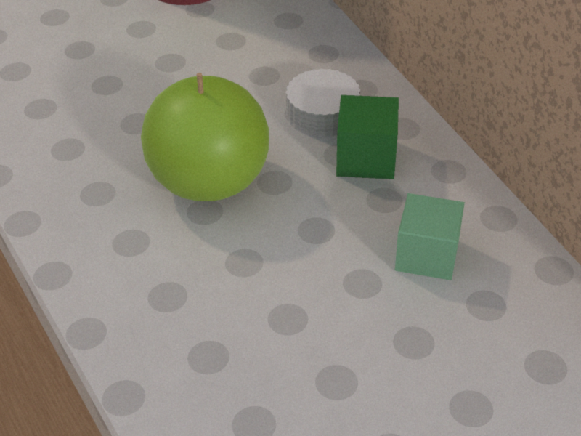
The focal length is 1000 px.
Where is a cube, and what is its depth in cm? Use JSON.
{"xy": [367, 136], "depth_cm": 48.5}
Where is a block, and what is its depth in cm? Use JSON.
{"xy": [428, 236], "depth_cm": 43.9}
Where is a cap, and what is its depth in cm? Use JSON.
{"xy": [318, 100], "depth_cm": 52.5}
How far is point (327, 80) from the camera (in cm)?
53.7
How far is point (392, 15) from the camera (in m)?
0.551
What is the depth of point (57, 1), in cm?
62.1
